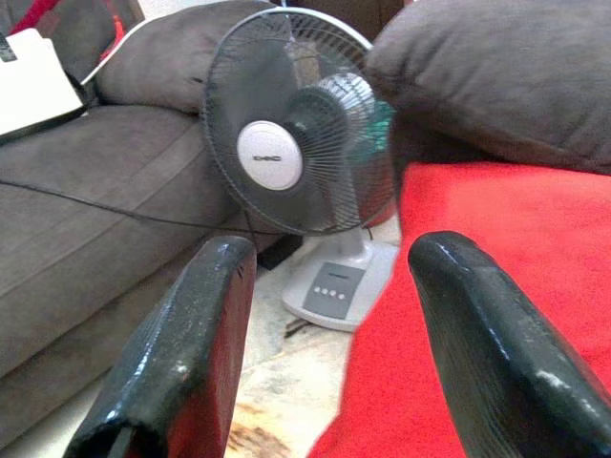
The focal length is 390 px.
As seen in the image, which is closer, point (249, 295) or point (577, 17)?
point (249, 295)

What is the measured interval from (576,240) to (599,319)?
4.9 centimetres

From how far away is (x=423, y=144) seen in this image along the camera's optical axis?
0.368m

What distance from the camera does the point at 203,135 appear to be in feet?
2.234

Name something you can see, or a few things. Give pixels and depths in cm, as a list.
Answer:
- red pillow (558, 258): 24.3 cm

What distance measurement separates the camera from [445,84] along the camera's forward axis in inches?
11.85

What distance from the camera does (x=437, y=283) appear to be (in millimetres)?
87

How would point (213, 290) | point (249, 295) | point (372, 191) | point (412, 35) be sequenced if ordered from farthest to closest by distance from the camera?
point (372, 191) > point (412, 35) > point (249, 295) > point (213, 290)

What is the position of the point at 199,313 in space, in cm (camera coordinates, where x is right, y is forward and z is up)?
(-1.8, 6.4, -1.4)

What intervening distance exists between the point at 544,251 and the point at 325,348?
1.803ft

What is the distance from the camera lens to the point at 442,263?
8.5 centimetres

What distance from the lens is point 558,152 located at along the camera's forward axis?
26.7cm

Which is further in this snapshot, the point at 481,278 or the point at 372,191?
the point at 372,191

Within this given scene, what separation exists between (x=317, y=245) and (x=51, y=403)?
1.916 ft

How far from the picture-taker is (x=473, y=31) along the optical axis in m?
0.284

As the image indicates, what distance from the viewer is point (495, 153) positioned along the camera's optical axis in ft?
0.993

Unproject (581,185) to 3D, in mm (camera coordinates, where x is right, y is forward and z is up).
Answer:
(182, 253, 26)

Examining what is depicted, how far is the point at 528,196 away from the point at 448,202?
0.193ft
